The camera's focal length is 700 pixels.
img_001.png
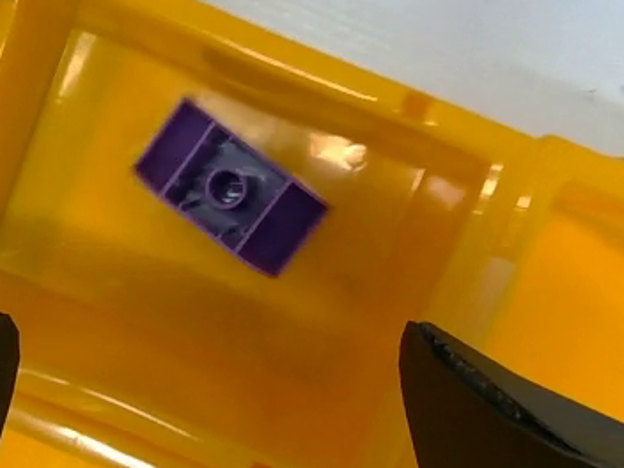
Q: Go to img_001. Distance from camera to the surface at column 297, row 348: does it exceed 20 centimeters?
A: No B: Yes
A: B
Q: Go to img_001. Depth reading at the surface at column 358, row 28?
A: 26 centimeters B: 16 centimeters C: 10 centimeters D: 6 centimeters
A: A
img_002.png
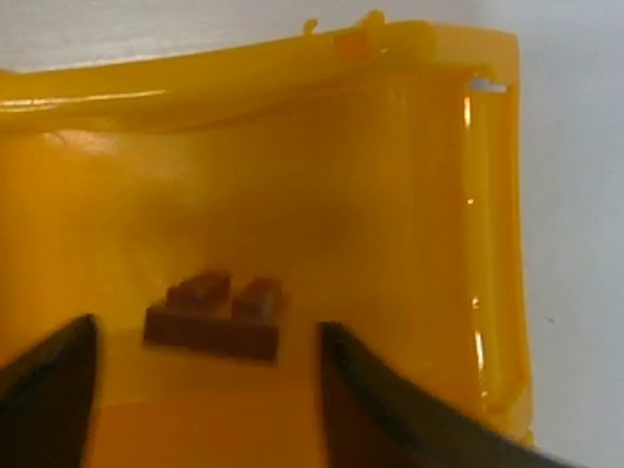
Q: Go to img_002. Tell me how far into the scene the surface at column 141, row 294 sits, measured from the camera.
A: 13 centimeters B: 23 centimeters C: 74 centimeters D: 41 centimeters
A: B
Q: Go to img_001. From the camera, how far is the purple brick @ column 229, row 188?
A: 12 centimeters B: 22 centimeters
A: B
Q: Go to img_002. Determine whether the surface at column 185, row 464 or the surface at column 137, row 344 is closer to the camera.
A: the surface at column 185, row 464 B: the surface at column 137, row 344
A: A
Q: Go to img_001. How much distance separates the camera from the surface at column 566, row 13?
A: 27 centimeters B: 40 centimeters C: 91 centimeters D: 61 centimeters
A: A
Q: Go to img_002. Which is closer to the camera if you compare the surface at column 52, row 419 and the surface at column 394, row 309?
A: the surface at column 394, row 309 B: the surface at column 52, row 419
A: B
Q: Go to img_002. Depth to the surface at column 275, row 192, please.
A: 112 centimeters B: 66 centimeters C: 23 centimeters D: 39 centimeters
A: C
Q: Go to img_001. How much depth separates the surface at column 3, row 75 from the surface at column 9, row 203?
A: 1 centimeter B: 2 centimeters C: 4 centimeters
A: C
